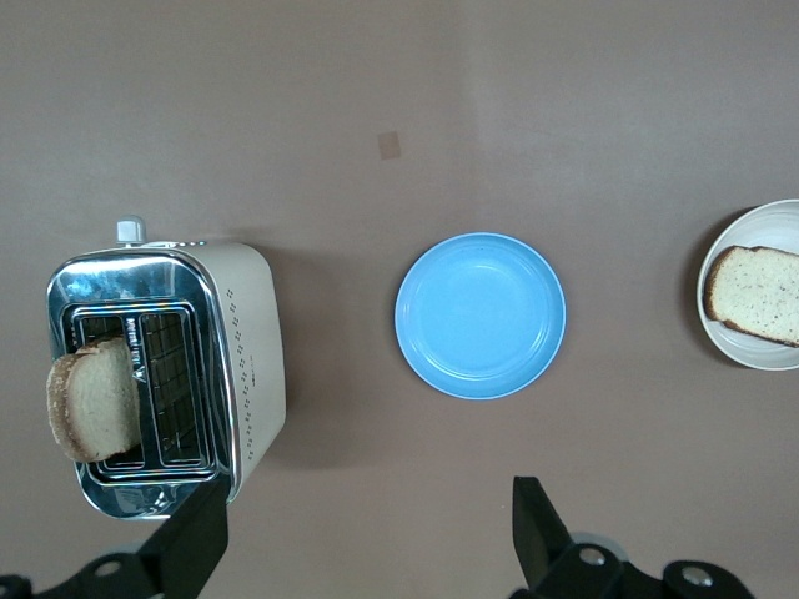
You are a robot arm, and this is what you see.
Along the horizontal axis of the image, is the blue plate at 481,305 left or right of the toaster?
right
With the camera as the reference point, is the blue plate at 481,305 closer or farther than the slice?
farther
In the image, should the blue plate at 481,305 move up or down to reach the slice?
down
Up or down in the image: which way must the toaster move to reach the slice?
down
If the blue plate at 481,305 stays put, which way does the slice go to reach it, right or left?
right
